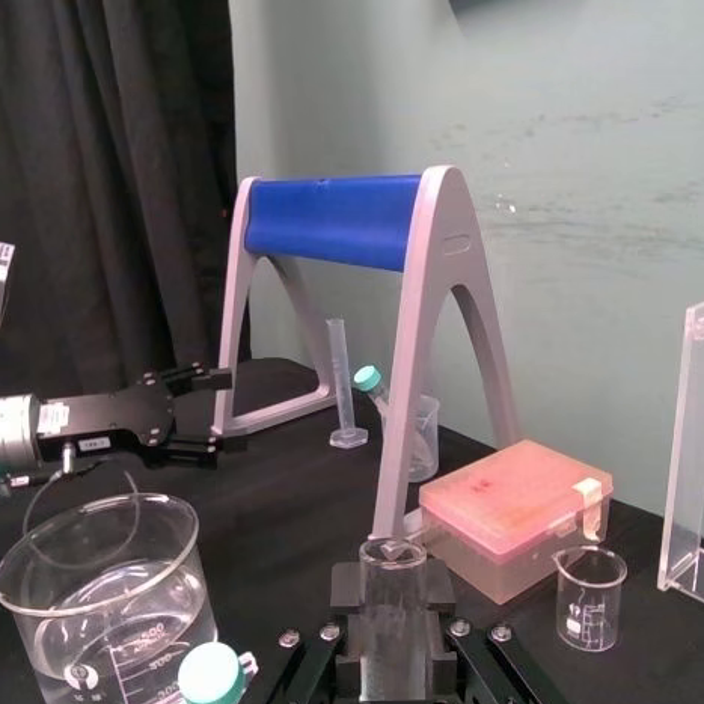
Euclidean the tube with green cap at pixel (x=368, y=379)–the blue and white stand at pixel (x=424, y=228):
15.5 cm
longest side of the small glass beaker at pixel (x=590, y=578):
6.0 cm
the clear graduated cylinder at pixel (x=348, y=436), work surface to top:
12.7 cm
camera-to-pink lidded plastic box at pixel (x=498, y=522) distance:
38.7 cm
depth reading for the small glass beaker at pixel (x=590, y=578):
35.7 cm
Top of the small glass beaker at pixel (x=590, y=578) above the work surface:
4.8 cm
